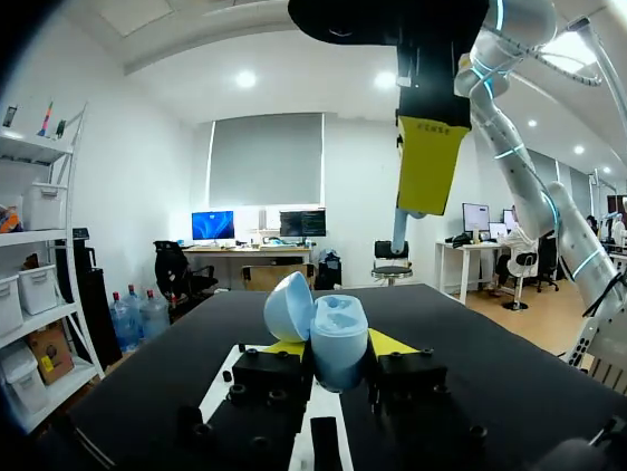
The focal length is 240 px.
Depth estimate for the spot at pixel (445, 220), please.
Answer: approx. 2.61 m
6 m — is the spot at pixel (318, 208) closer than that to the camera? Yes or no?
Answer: yes
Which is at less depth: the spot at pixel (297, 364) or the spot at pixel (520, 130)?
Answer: the spot at pixel (297, 364)
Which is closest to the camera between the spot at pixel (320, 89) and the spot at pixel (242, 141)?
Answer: the spot at pixel (320, 89)
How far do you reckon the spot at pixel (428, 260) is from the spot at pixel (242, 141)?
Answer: approx. 2.84 m
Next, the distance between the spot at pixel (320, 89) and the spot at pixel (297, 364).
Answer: approx. 2.73 m
